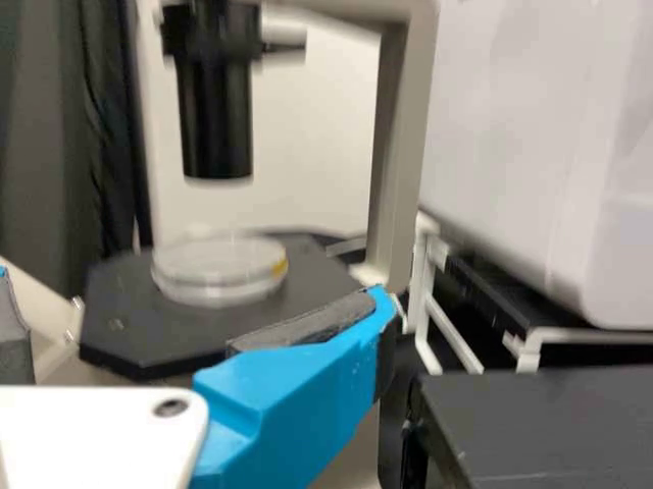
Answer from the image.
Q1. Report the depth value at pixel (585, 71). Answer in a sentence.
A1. In camera coordinates, pixel (585, 71) has a depth of 0.294 meters.

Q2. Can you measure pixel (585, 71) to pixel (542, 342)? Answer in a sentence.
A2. The straight-line distance between pixel (585, 71) and pixel (542, 342) is 0.189 meters.

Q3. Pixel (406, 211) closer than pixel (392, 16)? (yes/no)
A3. no

